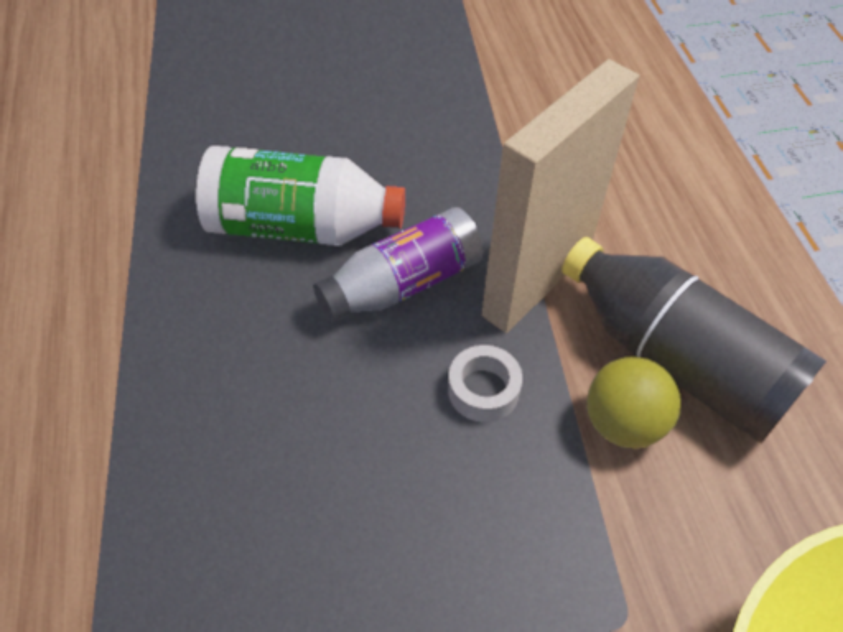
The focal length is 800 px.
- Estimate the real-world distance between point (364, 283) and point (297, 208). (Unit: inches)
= 3.0
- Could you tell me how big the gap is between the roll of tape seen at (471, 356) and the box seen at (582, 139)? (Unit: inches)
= 1.0
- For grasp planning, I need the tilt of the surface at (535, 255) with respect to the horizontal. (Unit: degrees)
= 90
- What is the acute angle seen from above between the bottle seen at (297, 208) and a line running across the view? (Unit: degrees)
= 7
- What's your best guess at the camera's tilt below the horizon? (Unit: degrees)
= 55
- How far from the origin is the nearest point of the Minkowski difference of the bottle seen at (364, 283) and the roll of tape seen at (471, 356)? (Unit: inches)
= 2.4
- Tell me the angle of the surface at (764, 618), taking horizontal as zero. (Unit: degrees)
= 58
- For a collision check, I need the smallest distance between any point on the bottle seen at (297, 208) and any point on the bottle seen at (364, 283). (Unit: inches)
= 0.3
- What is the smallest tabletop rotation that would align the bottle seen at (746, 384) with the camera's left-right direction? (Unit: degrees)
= 44
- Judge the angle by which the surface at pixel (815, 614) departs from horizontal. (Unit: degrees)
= 51
